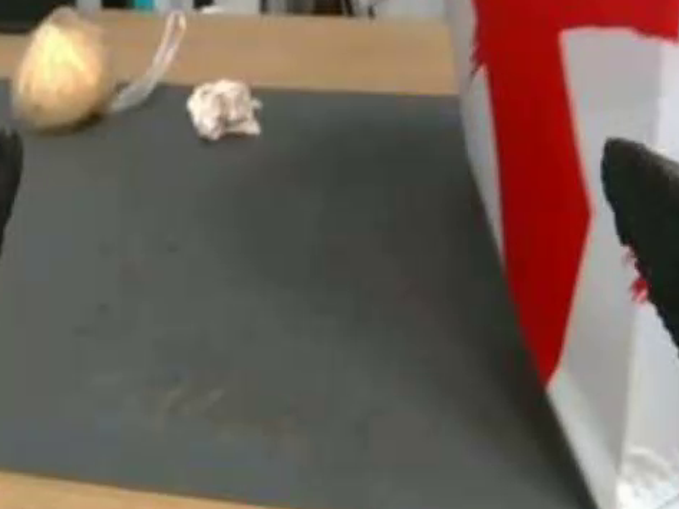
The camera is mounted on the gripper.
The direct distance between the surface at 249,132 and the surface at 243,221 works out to 11.9 cm.
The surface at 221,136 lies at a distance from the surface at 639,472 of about 35.2 cm.
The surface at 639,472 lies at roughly 27.2 cm from the camera.
